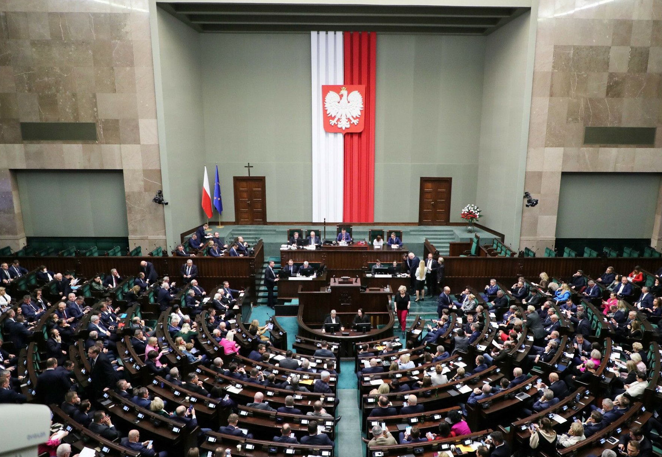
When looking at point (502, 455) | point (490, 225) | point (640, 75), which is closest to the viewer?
point (502, 455)

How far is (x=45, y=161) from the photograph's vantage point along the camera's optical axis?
15346 millimetres

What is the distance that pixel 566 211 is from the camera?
16117 millimetres

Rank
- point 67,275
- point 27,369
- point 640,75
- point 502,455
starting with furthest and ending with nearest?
1. point 640,75
2. point 67,275
3. point 27,369
4. point 502,455

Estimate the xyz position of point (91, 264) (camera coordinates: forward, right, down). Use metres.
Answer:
(13.42, -7.21, 1.08)

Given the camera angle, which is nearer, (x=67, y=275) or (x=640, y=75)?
(x=67, y=275)

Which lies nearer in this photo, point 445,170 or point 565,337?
point 565,337

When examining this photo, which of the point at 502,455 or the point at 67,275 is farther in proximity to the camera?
the point at 67,275

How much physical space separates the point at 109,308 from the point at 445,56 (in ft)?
49.8

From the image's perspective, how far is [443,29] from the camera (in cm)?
1748

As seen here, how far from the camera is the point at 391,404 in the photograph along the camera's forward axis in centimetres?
723

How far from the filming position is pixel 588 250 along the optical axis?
14.4 m

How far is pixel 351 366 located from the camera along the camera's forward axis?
972cm

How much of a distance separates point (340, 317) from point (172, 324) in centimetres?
407

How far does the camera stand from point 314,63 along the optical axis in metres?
17.7

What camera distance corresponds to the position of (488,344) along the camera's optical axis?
8.84 m

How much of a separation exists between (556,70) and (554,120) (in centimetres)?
161

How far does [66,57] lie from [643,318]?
1779 centimetres

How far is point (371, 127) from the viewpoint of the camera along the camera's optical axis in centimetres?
1820

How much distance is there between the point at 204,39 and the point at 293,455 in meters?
16.6

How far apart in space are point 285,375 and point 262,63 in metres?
13.7

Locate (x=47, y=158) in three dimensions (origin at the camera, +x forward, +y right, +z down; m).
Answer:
(15.30, -9.75, -2.40)

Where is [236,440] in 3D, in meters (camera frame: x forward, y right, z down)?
(6.03, -1.27, 2.86)
